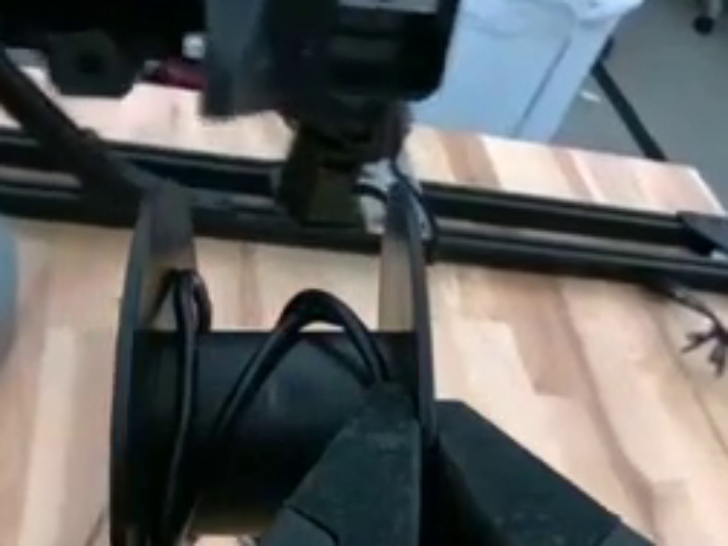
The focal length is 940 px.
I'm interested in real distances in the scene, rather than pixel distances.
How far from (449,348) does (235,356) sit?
1.658ft

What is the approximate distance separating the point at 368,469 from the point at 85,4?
0.581ft

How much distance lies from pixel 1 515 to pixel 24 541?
0.018 metres

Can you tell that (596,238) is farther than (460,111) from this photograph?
No

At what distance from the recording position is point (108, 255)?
1.976 ft

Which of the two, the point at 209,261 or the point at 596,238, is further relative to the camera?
the point at 596,238

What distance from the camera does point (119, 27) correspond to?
0.229 metres

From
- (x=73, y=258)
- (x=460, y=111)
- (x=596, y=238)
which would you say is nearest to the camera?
(x=73, y=258)

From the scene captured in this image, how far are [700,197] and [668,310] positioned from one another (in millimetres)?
189

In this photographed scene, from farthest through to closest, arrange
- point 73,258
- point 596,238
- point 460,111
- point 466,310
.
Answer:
point 460,111
point 596,238
point 466,310
point 73,258

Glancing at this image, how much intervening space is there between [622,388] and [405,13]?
0.458m

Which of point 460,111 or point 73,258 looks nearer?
point 73,258

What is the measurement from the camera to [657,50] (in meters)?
3.186

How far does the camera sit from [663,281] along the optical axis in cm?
73.5

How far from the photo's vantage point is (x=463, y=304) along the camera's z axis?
2.174 feet

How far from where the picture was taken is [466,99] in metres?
1.923

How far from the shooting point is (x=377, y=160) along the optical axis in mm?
644

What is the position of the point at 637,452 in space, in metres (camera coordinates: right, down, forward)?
(0.173, 0.114, 0.601)

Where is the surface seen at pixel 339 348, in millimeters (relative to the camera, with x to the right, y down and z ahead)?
(-4, 10, 129)

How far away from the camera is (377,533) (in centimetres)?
7.1

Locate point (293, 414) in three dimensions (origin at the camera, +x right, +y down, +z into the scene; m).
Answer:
(-0.010, 0.019, 0.123)

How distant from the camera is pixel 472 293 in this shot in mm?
676

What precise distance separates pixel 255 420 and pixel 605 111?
2.765 metres
